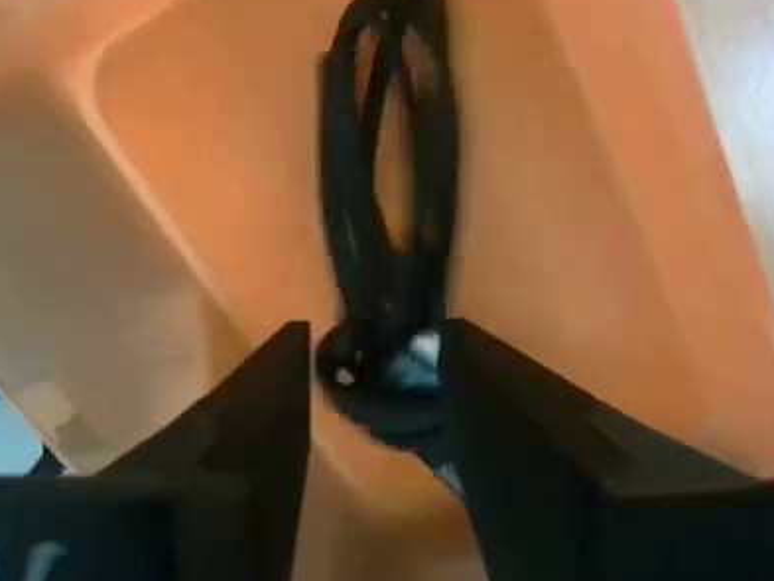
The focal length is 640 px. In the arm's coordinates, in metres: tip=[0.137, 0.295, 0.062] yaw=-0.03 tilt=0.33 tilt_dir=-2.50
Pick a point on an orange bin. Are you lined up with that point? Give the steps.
Orange bin: pixel (172, 174)
Going straight down, the gripper lands at: (411, 209)
Offset right in the picture: about -0.063 m
Offset up in the picture: about -0.003 m
Picture right, in the arm's axes = (cos(yaw), sin(yaw)) = (cos(-0.03), sin(-0.03)) = (1.000, -0.030)
Picture up, in the arm's axes = (-sin(yaw), cos(yaw)) = (0.030, 1.000)
Move = offset right * picture right + offset up * picture up = -0.063 * (1.000, -0.030) + (-0.003) * (0.030, 1.000) = (-0.063, -0.001) m
New position = tip + move = (0.137, 0.295) + (-0.063, -0.001) = (0.074, 0.294) m
Distance to move = sqrt((-0.063)^2 + (-0.001)^2) = 0.063 m
Lined up (within 0.02 m)? 0.063 >= 0.02, so no
